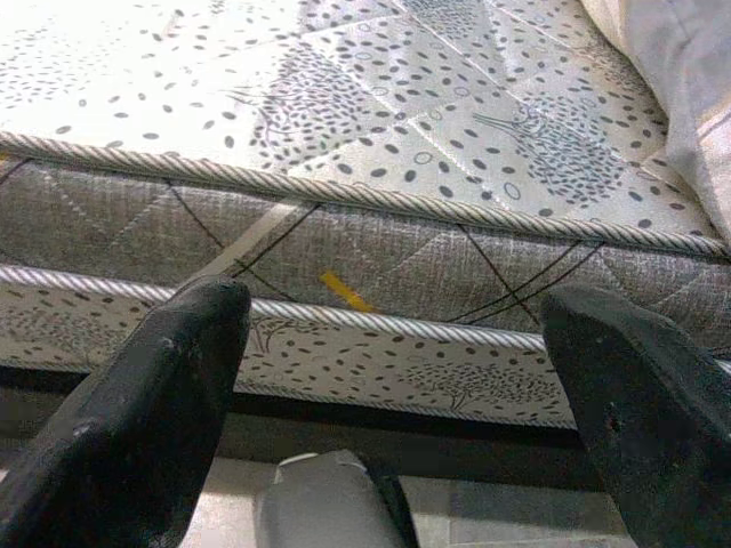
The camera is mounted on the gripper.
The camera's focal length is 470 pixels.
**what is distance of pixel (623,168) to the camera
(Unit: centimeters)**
26.4 centimeters

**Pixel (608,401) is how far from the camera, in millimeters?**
77 millimeters

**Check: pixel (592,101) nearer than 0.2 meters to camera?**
No

